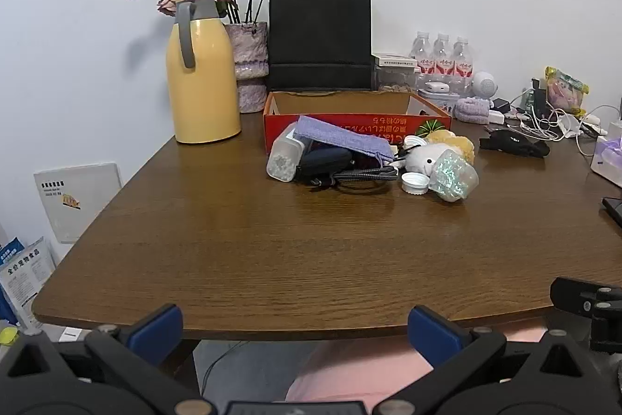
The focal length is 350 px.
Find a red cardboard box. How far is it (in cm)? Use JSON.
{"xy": [392, 115], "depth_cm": 53.7}
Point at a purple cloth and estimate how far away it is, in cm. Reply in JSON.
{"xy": [309, 128], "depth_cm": 46.9}
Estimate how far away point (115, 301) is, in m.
0.285
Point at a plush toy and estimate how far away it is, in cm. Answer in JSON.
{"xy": [464, 145], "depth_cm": 46.5}
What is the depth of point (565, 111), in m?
0.824
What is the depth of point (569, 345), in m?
0.069
